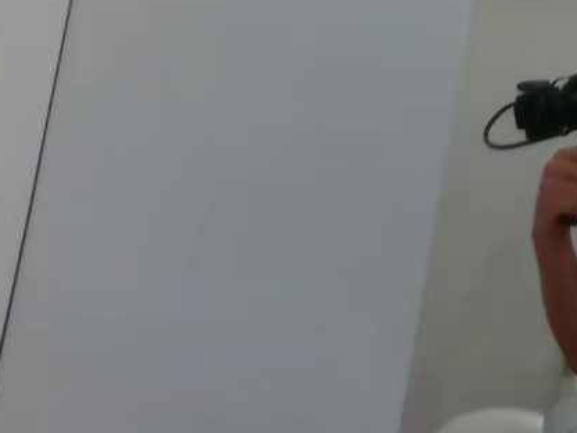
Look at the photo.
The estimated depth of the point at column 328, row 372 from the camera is 77.6cm.
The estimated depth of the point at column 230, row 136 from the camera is 81.0cm.
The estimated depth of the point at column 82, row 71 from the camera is 81.8cm.
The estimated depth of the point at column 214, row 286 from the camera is 79.0cm.
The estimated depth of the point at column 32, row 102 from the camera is 78.5cm.
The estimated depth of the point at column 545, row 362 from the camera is 132.8cm.
